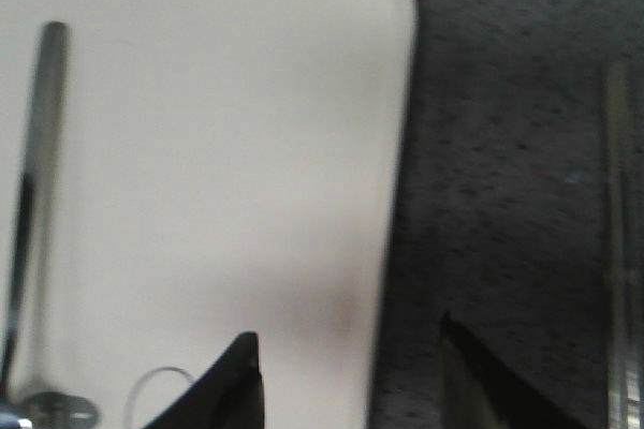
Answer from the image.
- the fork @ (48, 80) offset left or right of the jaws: left: 0.11 m
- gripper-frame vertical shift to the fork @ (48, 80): up: 0.05 m
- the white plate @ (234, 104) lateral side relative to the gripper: left
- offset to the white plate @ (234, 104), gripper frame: left: 0.04 m / up: 0.04 m / forward: 0.10 m
